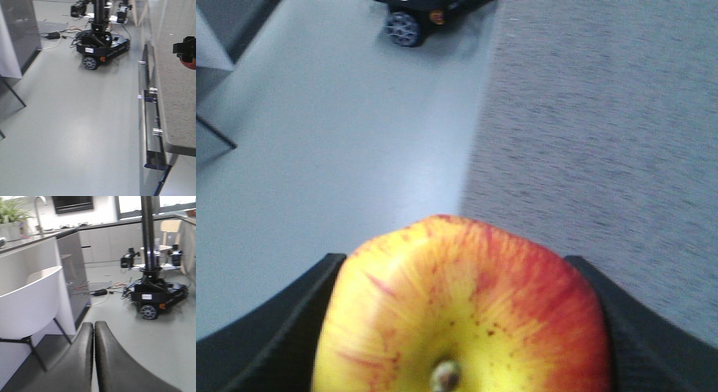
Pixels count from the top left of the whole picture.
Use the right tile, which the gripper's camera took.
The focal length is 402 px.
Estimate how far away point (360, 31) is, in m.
1.879
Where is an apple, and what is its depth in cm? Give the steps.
Position in the image: (462, 317)
Endpoints: (329, 303), (599, 303)
Span in pixels = 599 - 329 = 270 px
Real span: about 6.1 cm
Depth = focal length * real span / span in pixels = 402 * 6.1 / 270 = 9.1 cm
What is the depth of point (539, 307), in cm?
8.6
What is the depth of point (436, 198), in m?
1.370
